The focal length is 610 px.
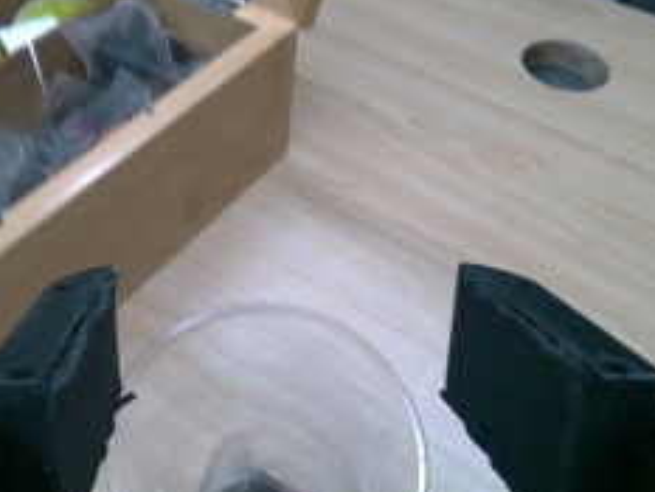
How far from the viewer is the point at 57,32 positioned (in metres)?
0.246

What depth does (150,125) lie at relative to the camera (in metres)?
0.216

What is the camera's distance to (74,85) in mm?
255

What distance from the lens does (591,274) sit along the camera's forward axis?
0.295m

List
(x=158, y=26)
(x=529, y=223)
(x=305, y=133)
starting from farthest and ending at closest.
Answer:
(x=305, y=133), (x=529, y=223), (x=158, y=26)

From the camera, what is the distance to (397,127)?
34.2cm

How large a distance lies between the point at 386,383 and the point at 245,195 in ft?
0.574

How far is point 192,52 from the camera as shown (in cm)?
28.2

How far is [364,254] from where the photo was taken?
0.286 metres

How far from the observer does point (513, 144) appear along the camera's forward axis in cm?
34.3

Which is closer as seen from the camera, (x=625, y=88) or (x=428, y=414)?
(x=428, y=414)

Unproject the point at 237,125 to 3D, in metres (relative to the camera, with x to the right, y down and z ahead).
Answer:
(-0.039, -0.052, 0.263)

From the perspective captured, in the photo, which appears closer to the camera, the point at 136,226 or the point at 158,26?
the point at 136,226

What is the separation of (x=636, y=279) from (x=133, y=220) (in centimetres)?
22.3

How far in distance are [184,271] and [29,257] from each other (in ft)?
0.285

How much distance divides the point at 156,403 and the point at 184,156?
11.6cm

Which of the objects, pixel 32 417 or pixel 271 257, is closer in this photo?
pixel 32 417

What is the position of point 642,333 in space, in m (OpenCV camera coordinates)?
(0.130, 0.037, 0.279)

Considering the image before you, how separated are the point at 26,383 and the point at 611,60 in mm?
410

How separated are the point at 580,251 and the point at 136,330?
8.08 inches

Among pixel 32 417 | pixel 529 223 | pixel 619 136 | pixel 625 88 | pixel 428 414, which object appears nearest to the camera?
pixel 32 417

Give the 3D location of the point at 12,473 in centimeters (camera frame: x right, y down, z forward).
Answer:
(-3.6, 2.6, 6.4)

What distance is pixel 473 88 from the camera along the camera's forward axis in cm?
37.0
